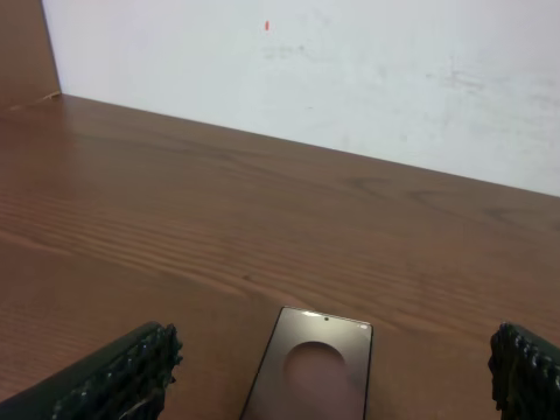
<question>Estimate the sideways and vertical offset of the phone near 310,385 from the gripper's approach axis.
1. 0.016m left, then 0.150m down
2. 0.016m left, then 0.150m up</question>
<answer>1</answer>
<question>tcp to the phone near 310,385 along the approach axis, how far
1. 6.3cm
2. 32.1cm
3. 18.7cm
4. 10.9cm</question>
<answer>4</answer>
